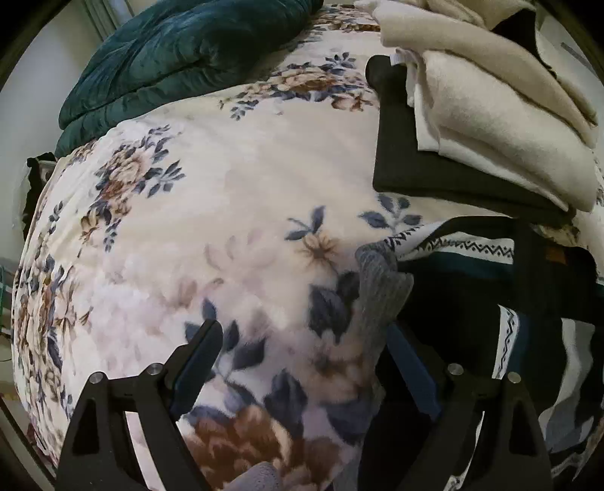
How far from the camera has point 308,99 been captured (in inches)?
9.15

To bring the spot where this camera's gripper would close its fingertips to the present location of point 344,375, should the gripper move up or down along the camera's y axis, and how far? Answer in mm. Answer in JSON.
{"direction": "down", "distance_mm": 41}

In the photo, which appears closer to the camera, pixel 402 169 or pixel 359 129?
pixel 402 169

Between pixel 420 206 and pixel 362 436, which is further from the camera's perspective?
pixel 420 206

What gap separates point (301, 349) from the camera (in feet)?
0.470

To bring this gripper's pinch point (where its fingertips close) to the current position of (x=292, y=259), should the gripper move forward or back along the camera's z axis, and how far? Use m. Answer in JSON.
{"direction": "forward", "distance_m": 0.034}

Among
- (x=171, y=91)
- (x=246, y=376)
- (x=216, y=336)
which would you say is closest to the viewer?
(x=216, y=336)

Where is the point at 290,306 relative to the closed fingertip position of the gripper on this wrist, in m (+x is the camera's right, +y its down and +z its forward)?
(-0.008, -0.002, 0.021)

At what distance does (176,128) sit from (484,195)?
358mm

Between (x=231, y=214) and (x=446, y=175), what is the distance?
0.174 meters

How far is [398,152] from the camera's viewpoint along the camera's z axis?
0.165 metres

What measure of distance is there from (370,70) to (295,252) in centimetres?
26.9

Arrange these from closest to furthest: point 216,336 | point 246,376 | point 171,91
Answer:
point 216,336 → point 246,376 → point 171,91

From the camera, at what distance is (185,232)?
0.183 meters

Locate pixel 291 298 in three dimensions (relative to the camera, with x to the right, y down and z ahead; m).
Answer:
(-0.008, 0.027, 0.154)

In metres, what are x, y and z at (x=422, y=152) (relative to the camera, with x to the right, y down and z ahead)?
(0.094, -0.083, 0.154)

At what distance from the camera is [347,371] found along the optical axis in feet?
0.446

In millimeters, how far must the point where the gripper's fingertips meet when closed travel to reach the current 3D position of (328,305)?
28

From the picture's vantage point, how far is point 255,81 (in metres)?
0.266

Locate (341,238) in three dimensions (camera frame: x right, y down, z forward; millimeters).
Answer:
(27, -13, 166)

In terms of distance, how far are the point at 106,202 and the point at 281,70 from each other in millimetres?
315

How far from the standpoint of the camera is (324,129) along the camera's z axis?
0.688 feet

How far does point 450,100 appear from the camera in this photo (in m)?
0.097

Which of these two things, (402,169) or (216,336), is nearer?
(216,336)

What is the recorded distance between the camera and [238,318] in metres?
0.153

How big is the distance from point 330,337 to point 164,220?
0.586ft

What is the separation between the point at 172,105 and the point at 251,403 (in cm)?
41.8
